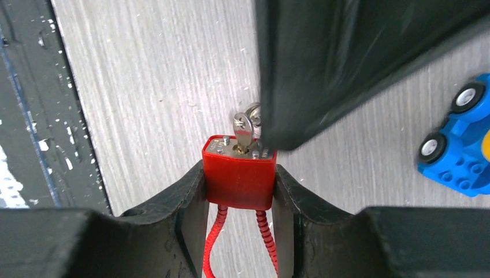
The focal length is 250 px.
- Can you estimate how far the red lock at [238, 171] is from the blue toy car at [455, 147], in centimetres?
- Roughly 19.1 centimetres in a straight line.
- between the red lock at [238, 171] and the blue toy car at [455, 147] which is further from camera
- The blue toy car is deeper.
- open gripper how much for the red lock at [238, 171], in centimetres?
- Best guess: 3.2 centimetres.
